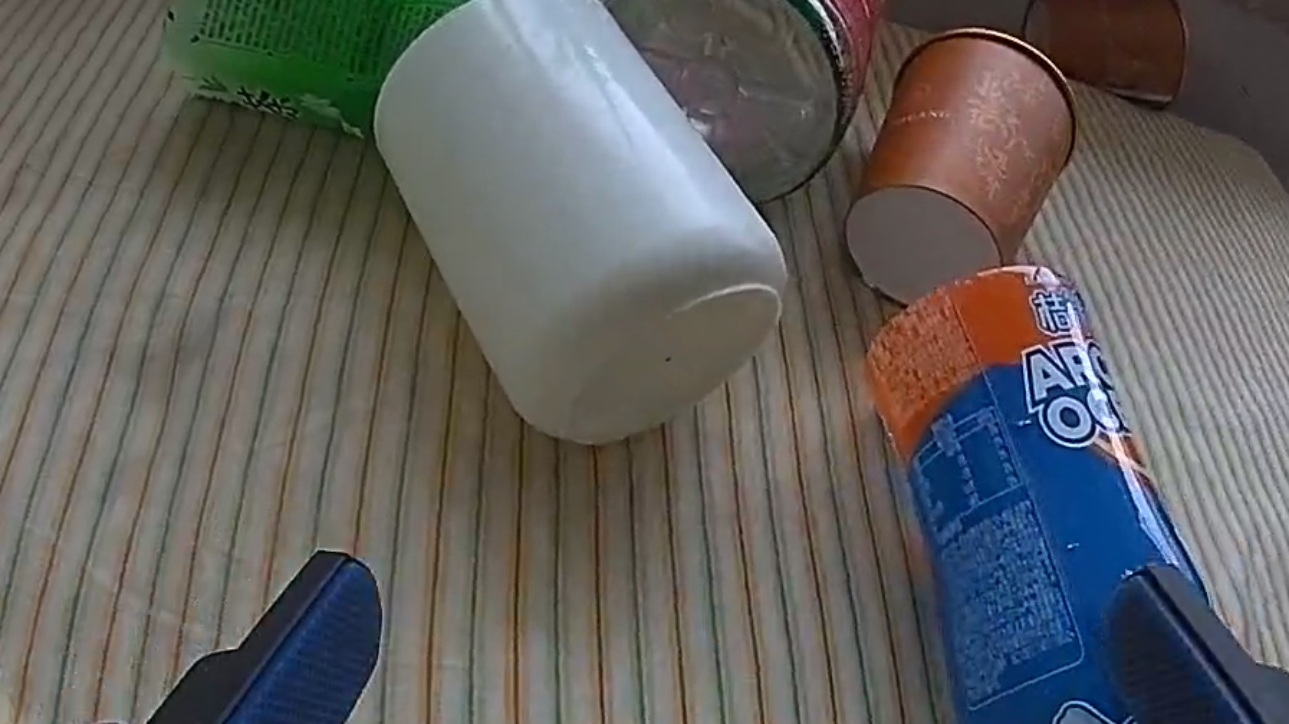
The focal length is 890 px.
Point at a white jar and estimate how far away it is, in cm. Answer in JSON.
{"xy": [576, 211], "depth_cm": 17.8}
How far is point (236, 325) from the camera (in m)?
0.20
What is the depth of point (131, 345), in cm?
18.7
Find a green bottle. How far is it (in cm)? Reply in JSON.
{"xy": [315, 13], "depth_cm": 21.2}
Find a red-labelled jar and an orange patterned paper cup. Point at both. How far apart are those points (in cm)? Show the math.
Red-labelled jar: at (762, 42), depth ≈ 23.4 cm
Orange patterned paper cup: at (964, 157), depth ≈ 25.8 cm
Gap across the image ≈ 6.7 cm
Depth gap = 25.8 - 23.4 = 2.4 cm
Total distance = √(gap across the image² + depth gap²) = √(6.7² + 2.4²) = 7.1 cm
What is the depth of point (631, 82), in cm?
20.1
